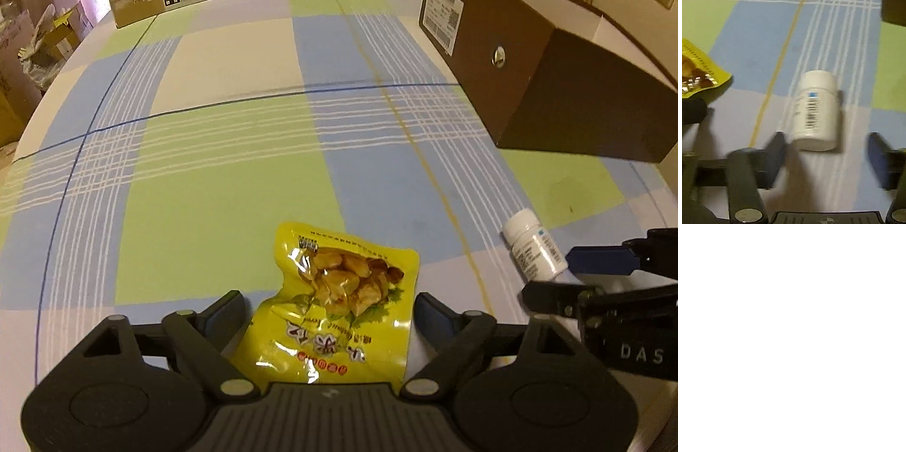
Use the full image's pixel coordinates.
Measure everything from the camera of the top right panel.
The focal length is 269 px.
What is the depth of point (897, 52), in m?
0.21
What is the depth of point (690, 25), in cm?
25.0
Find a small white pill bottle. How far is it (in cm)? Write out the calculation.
Location: (816, 117)
Endpoints: (794, 109), (839, 111)
Size in pixels = √((839 − 794)² + (111 − 109)²) = 45 px
Actual size ≈ 2.6 cm
Distance = focal length × actual size / size in pixels = 269 × 2.6 / 45 = 15.5 cm
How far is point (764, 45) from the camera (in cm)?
22.5
